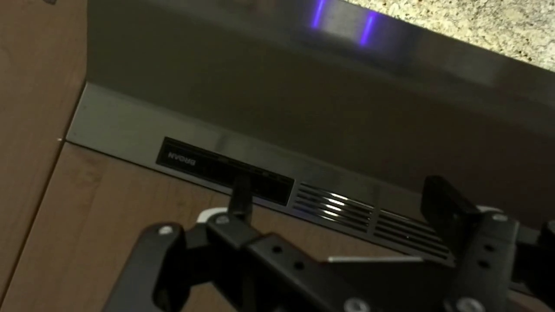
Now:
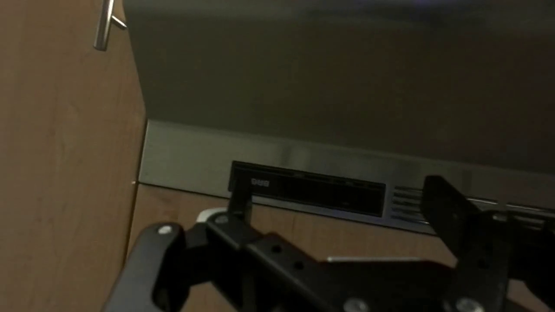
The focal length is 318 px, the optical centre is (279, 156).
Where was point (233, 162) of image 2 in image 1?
[165, 138]
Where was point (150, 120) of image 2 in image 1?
[89, 83]
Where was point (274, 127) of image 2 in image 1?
[209, 114]
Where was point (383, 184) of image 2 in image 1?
[292, 179]
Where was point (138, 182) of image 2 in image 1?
[64, 140]
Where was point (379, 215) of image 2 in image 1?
[284, 204]
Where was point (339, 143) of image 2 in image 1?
[262, 139]
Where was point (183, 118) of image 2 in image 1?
[124, 88]
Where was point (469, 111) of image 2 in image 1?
[362, 131]
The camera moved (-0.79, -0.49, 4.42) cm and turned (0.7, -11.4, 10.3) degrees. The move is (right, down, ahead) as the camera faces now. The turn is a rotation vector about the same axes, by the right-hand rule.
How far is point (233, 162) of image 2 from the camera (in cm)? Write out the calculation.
Same point in image 1: (165, 138)
Lens distortion: small
Without the rotation = (165, 138) rotated by (-0.7, 11.4, -10.3) degrees = (231, 157)
Parallax in y = 157 - 162 = -5 px, too small to triangulate
Depth ~ 31.1 cm
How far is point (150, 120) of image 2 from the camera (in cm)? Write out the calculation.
Same point in image 1: (89, 83)
Lens distortion: small
Without the rotation = (89, 83) rotated by (-0.7, 11.4, -10.3) degrees = (158, 120)
Parallax in x = 158 - 150 = 8 px, too small to triangulate
Depth ~ 33.0 cm
